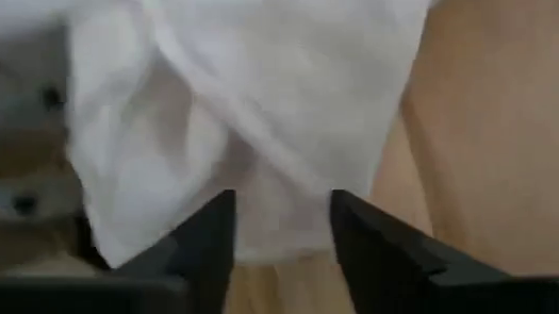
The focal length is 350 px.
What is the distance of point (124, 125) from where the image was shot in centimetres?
13.3

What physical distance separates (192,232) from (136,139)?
0.072m

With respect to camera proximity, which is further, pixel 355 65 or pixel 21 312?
pixel 355 65

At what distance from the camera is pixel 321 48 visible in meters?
0.125

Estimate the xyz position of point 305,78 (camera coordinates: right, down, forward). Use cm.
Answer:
(0.9, -2.8, 12.5)

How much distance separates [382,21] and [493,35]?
0.121 ft

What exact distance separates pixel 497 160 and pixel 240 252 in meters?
0.094

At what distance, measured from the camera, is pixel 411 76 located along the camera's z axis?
4.87 inches

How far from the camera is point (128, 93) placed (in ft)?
0.434

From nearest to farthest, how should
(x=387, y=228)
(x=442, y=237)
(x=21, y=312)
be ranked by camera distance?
1. (x=21, y=312)
2. (x=387, y=228)
3. (x=442, y=237)

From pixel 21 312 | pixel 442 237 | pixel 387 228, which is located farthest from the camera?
pixel 442 237

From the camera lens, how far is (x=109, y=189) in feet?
0.440

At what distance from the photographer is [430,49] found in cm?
12.4

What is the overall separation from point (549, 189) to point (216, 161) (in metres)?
0.108

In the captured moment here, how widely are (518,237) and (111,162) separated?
14.3 centimetres

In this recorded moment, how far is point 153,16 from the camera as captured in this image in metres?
0.129

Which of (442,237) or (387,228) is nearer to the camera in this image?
(387,228)

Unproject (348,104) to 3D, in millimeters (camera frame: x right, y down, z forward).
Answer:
(24, -18, 123)

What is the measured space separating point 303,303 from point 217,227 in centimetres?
6.1

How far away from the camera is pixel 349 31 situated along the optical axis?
0.123m

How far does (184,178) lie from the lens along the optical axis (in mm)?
130

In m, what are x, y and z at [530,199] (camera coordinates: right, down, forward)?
(0.077, 0.013, 0.109)

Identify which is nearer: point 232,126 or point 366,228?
point 366,228
